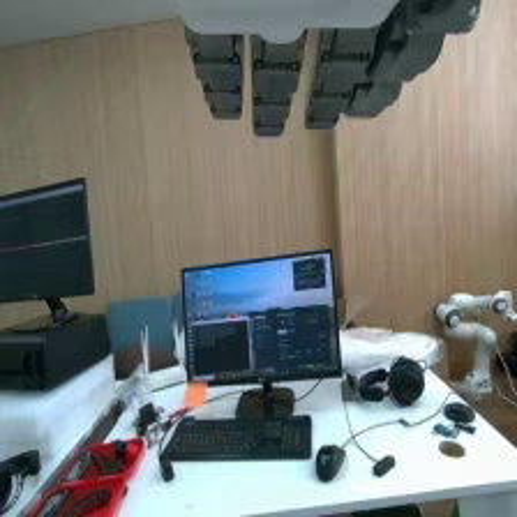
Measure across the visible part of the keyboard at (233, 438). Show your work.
Physical size ≈ 42.9 cm
Edges: (171, 440), (310, 437)
Apparent size = √((310 - 171)² + (440 - 437)²) = 139 px
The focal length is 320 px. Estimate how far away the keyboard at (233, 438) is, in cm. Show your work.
Depth = focal length × physical size / apparent size = 320 × 42.9 / 139 = 98.8 cm
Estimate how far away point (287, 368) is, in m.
1.082
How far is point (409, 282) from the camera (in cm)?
267.3
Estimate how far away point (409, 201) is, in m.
2.631
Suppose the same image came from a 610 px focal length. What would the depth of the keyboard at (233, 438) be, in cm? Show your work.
Depth = focal length × physical size / apparent size = 610 × 42.9 / 139 = 188.3 cm
